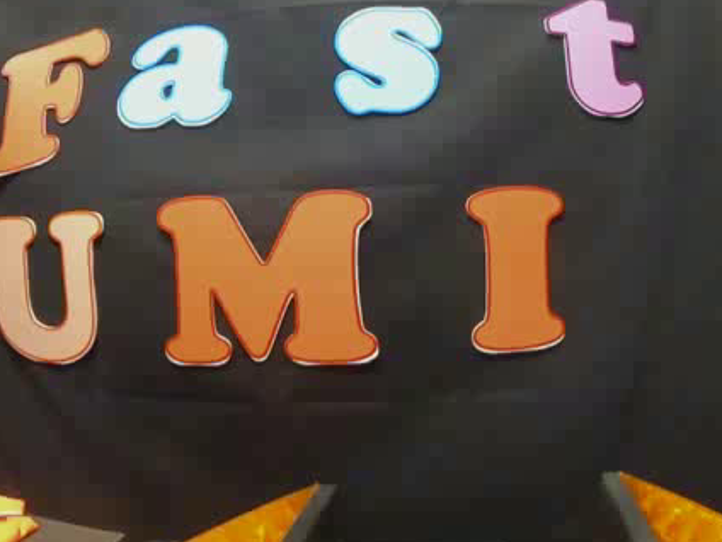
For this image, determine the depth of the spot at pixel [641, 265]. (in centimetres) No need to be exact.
90
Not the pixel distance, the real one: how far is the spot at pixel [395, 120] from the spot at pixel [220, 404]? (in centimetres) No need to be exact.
64
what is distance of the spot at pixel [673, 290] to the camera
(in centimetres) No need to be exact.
90
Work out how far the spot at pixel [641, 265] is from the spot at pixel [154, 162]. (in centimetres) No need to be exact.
91
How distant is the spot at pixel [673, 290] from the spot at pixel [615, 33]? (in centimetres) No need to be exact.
61
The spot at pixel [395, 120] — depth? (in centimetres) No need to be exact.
92
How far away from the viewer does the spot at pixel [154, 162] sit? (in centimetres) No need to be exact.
94
